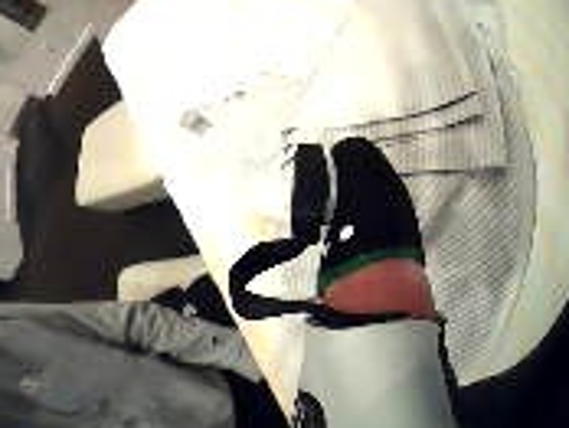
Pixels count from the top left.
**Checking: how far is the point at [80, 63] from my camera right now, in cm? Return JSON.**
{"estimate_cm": 172.7}

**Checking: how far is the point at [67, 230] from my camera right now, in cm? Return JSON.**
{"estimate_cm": 136.2}

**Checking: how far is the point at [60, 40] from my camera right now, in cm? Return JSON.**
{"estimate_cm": 148.0}

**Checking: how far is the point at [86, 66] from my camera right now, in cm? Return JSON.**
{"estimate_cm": 166.0}

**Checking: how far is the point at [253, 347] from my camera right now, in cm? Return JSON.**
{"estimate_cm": 28.9}

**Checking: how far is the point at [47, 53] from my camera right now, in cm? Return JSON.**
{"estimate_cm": 147.4}

